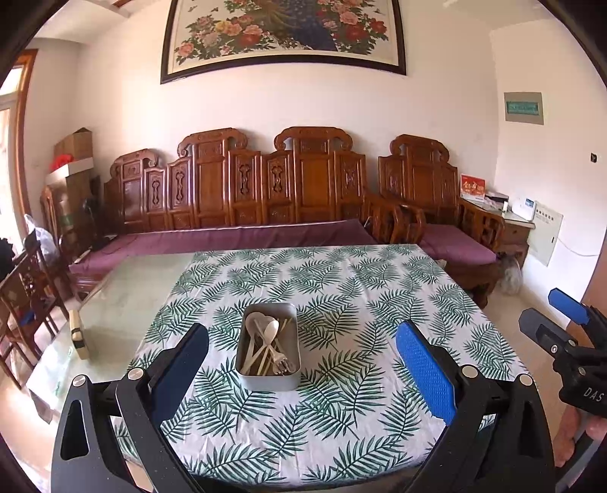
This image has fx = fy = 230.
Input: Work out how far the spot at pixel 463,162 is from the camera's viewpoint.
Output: 145 cm, roughly.
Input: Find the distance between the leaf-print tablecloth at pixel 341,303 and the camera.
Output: That's 62 cm.
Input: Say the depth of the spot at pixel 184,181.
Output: The camera is 141 cm from the spot at pixel 184,181.
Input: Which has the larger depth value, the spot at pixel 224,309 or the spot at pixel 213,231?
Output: I think the spot at pixel 213,231.
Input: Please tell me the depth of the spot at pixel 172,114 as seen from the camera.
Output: Looks like 125 cm.
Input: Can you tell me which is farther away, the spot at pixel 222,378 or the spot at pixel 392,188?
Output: The spot at pixel 392,188, I'd say.
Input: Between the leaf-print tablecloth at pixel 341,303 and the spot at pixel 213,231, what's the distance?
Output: approx 107 cm
